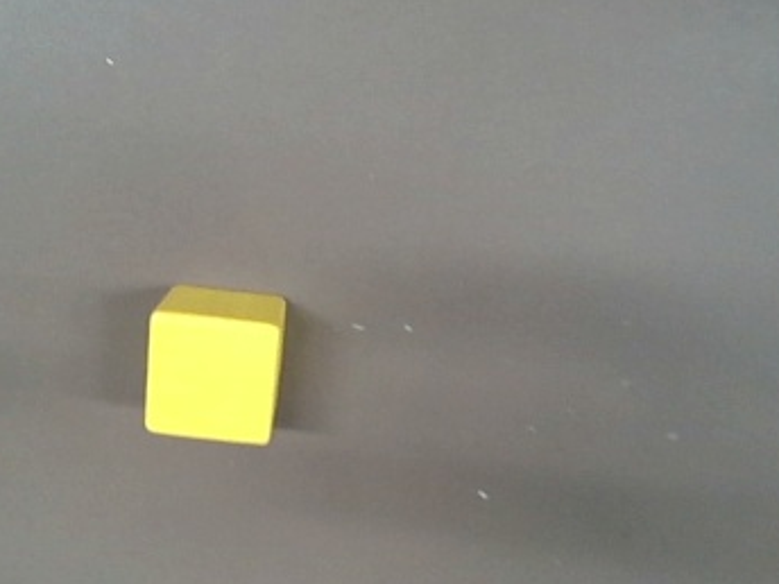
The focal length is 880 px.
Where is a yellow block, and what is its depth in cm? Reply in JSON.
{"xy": [218, 340], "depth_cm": 33.3}
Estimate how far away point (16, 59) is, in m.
0.35
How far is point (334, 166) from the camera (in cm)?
36.3
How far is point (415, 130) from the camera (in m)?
0.36
